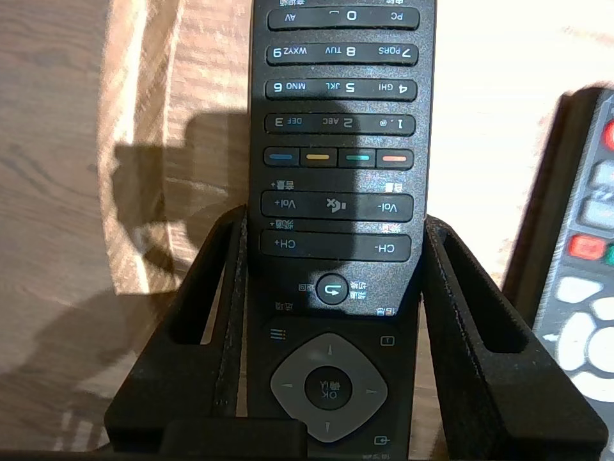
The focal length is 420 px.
Can you tell if the spot at pixel 579,104 is closer to the camera than the spot at pixel 433,234?
a: No b: Yes
Answer: a
Which one is closer up, the spot at pixel 465,335 or the black remote @ 338,102?
a: the black remote @ 338,102 b: the spot at pixel 465,335
Answer: b
distance from camera to the spot at pixel 128,188?
a: 77 mm b: 123 mm
Answer: b
Taking 70 mm as the threshold, is the spot at pixel 304,76 beyond it from the camera?
a: No b: Yes
Answer: b
how far the spot at pixel 579,104 from the black remote @ 338,102
a: 40 mm b: 76 mm
Answer: b
How far is the spot at pixel 433,234 located from the spot at pixel 348,245?
a: 9 mm b: 19 mm
Answer: b
Let me know the depth of the spot at pixel 402,359.
a: 160 mm b: 96 mm
Answer: b
